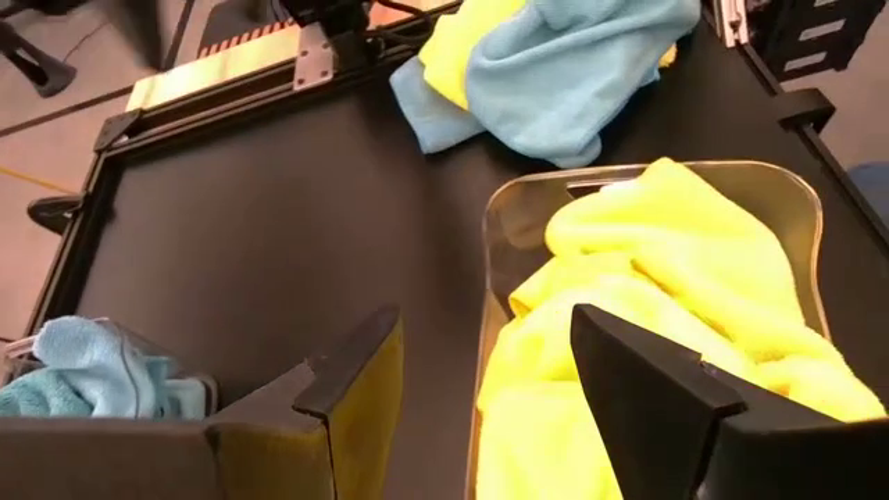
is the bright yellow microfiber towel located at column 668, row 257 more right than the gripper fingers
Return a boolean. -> True
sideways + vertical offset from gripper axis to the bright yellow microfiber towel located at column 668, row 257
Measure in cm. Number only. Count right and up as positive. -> (9.7, -2.0)
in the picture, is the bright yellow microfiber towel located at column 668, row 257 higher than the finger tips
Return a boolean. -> True
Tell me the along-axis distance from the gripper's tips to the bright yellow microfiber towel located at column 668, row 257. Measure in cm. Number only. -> 10.8
